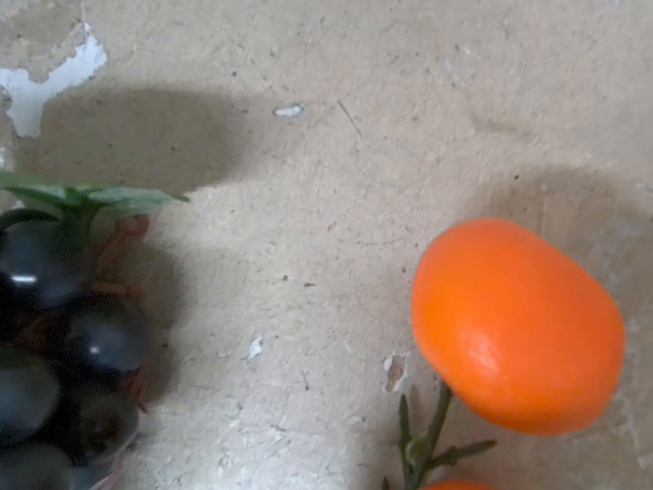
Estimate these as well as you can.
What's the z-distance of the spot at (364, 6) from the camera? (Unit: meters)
roughly 0.125 meters
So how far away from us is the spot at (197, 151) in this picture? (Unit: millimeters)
roughly 135 millimeters
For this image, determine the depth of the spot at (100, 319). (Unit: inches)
roughly 4.3 inches
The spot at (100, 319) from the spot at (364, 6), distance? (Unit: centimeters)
roughly 9.6 centimeters
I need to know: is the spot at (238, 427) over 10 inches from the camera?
no
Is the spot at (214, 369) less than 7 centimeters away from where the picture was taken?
no
